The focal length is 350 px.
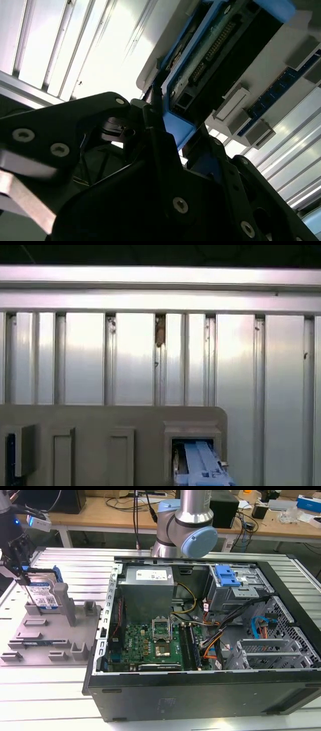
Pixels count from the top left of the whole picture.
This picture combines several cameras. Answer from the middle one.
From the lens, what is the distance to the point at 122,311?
284 millimetres

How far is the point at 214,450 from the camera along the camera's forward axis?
21.7 cm

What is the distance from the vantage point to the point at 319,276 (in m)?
0.27

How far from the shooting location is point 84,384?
283mm

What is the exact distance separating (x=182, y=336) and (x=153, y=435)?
0.08 metres

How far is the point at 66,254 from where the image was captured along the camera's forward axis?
113.0 centimetres

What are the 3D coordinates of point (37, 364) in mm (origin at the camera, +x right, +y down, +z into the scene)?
(-98, 0, 286)

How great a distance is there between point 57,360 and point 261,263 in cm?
95.1

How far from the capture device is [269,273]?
0.908 ft

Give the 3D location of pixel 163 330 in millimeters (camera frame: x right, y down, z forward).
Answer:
(3, -28, 284)

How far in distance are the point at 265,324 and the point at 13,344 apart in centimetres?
20.3

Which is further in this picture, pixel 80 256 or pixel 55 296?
pixel 80 256

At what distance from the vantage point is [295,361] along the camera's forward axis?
0.27m

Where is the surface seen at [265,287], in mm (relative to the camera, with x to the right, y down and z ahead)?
(84, -63, 278)

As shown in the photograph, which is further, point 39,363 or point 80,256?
point 80,256

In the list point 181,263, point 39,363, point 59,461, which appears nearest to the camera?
point 59,461

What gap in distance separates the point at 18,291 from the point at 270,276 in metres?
0.20

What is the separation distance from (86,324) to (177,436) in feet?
0.39

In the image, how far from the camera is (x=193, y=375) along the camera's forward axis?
0.28m

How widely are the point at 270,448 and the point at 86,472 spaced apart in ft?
0.47

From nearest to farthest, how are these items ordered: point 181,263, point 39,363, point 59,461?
point 59,461 → point 39,363 → point 181,263

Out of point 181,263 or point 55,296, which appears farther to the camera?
point 181,263

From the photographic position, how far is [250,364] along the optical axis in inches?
10.88
